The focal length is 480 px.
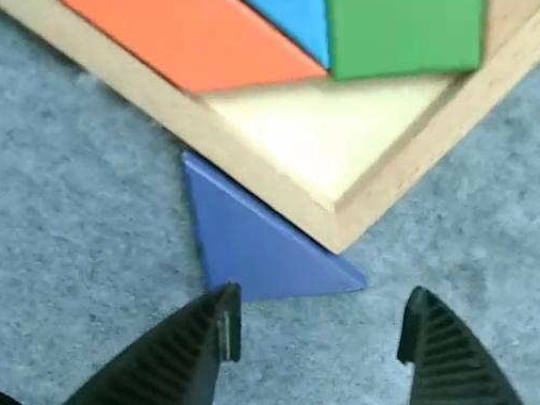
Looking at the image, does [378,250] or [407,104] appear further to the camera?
[378,250]

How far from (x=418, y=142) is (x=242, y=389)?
10.4cm

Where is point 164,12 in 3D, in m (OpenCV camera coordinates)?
(-0.025, -0.044, 0.113)

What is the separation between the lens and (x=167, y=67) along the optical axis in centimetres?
11.9

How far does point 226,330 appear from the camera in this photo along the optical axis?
0.113 m

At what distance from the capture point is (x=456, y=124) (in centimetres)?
12.2

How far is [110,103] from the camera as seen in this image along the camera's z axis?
0.130 meters

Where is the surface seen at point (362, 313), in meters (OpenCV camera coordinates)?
(0.030, 0.036, 0.155)

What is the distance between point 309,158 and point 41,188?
0.257 ft

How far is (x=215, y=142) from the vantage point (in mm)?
127

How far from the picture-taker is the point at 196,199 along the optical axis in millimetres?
136

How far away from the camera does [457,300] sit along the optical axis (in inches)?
5.98

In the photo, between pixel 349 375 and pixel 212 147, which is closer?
pixel 212 147

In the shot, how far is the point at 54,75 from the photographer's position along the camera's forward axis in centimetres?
12.7

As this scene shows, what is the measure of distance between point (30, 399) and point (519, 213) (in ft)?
0.576

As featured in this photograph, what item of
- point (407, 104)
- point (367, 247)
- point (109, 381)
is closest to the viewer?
point (109, 381)
